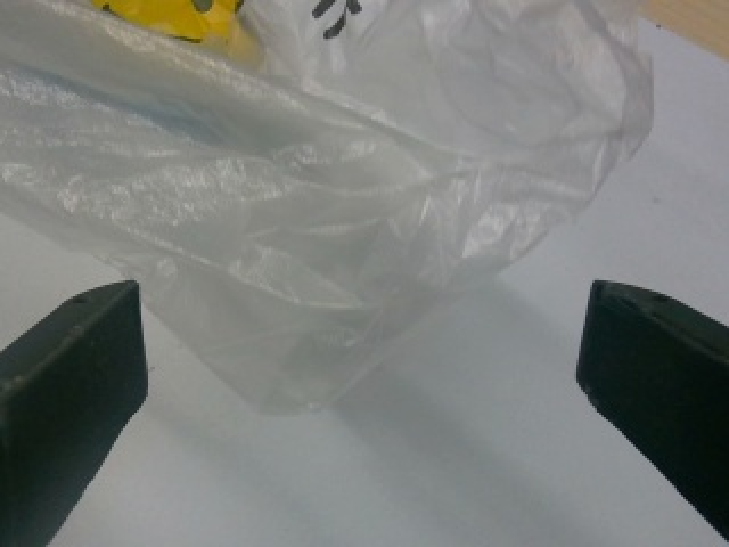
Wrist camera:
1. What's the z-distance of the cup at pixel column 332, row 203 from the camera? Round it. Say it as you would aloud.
not in view
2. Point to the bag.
column 292, row 240
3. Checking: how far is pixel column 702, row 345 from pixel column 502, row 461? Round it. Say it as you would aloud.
eighteen centimetres
